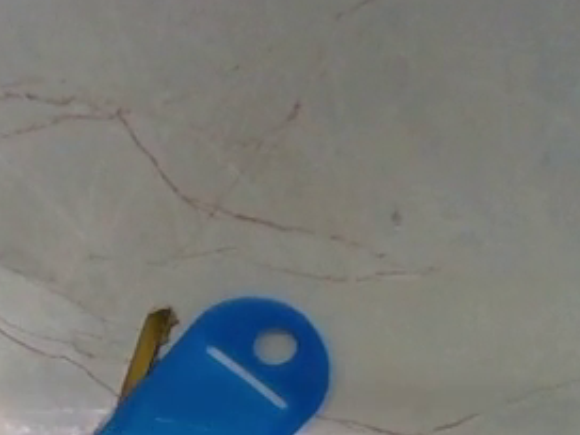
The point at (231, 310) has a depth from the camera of 12 centimetres.
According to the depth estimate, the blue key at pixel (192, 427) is 12 centimetres from the camera.
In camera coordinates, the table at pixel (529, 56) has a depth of 11 centimetres.
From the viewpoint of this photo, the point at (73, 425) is 12 centimetres away.
